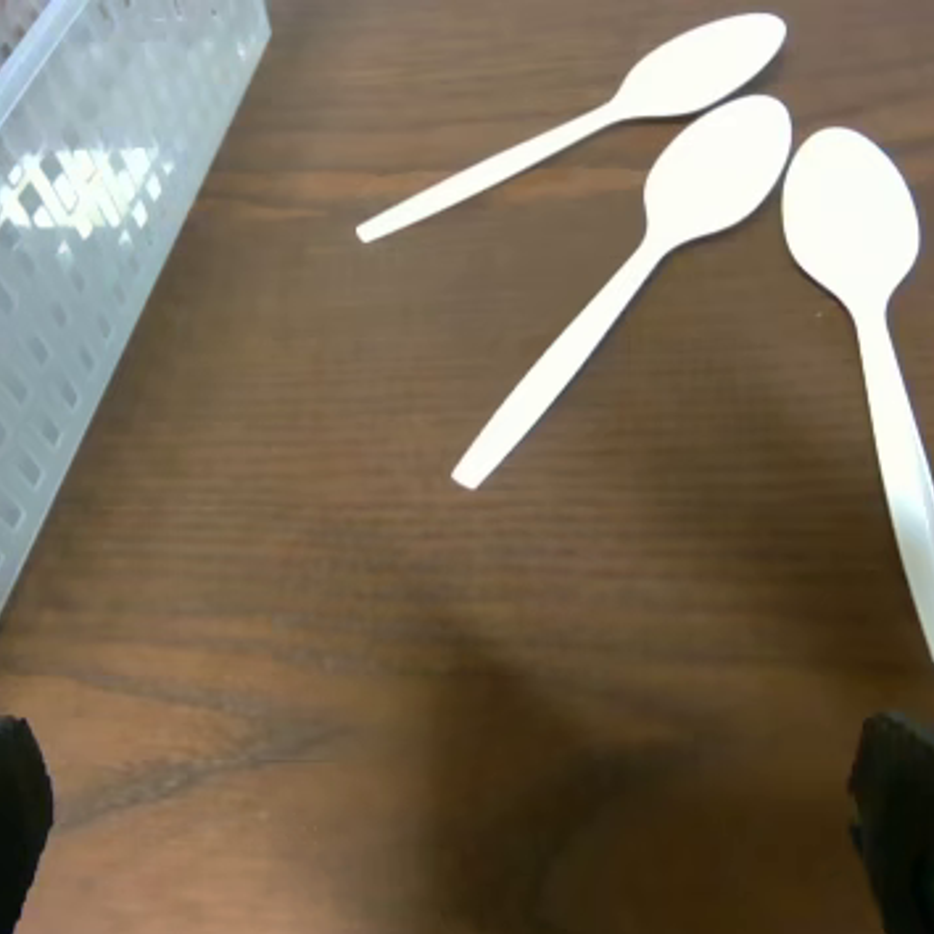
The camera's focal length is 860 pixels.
If the end effector should aim straight at the white spoon at column 695, row 69, what in-plane move is needed, in cm? Roughly is fine. -> right by 9 / up by 8
Tell me how far into the scene the white spoon at column 695, row 69 sits, measured from the camera. In cm, please. Roughly is fine. Digits only. -> 31
